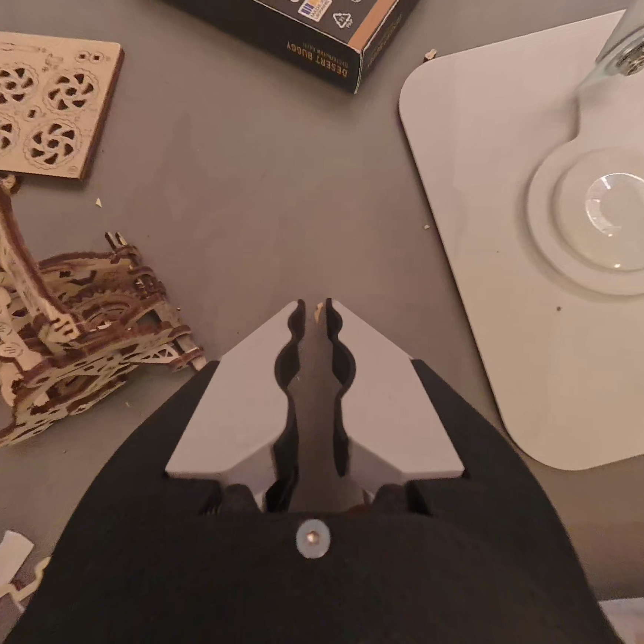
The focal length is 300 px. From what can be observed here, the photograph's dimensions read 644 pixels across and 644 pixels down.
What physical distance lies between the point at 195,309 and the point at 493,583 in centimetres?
15.3

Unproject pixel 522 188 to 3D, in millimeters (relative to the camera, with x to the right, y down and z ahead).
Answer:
(106, -70, 162)

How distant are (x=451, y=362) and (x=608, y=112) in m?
0.157

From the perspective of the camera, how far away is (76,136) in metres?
0.167

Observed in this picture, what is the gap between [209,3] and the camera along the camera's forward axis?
17.3 cm

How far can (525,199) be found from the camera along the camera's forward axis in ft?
0.528

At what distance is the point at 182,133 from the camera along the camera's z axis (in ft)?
0.572

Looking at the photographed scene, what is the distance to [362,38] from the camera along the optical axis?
153 millimetres

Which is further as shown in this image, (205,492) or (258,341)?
(258,341)

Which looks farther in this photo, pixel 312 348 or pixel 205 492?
pixel 312 348

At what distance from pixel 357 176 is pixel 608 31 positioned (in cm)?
16.4

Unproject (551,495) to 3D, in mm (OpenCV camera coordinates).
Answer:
(108, 82, 139)

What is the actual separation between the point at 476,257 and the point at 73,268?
0.183m

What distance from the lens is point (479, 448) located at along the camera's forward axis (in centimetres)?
6.8

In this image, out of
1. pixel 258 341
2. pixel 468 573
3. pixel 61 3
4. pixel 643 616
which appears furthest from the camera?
pixel 61 3

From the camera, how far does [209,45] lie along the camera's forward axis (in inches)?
7.24

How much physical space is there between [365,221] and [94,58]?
18.6 cm

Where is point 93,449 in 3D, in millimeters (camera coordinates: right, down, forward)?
(-114, 63, 144)

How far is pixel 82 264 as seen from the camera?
0.122 meters

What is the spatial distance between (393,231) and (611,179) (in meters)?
0.108

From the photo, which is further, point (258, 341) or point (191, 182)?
point (191, 182)

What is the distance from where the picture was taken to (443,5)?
0.612 ft

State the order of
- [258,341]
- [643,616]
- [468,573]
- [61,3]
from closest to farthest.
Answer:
[468,573], [258,341], [643,616], [61,3]
